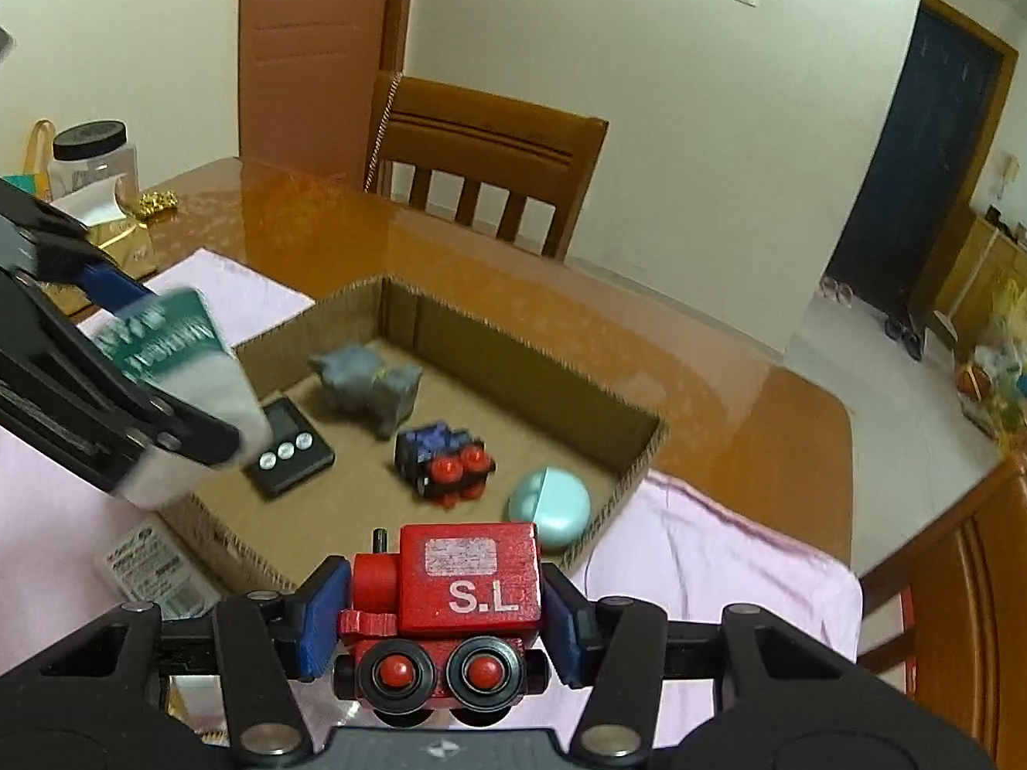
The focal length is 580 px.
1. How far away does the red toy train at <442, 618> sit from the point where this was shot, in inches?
4.6 inches
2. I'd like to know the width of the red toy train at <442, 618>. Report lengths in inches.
1.7 inches
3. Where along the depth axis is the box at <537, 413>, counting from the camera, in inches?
17.0 inches
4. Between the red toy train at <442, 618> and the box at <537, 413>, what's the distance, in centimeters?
32.7 centimeters
